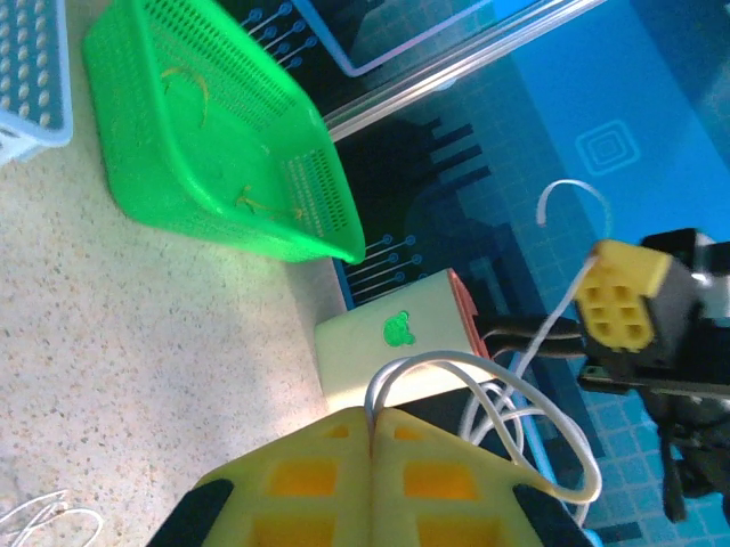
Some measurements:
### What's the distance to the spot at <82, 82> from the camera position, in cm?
38.2

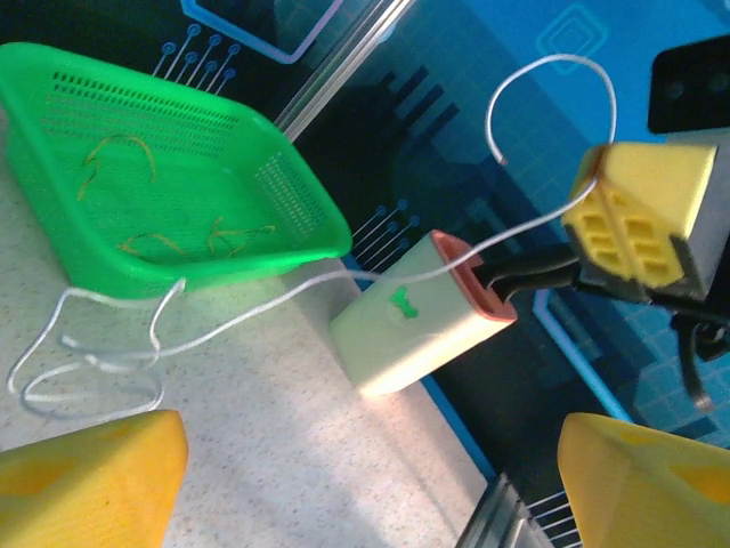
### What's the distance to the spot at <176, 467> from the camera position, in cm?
9.1

